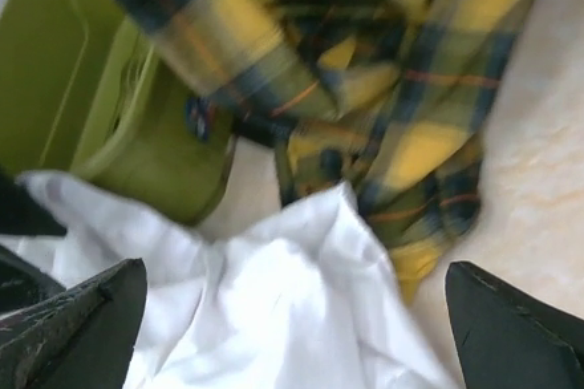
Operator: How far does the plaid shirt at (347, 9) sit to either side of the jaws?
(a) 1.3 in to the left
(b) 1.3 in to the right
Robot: (b)
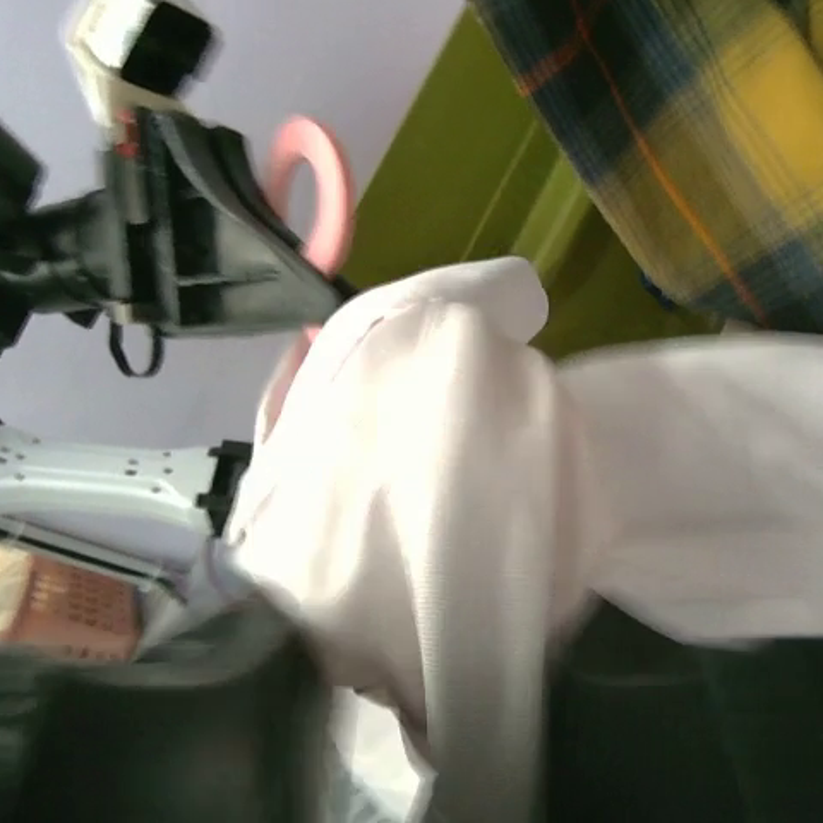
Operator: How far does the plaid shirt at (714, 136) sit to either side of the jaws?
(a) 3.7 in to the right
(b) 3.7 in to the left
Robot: (a)
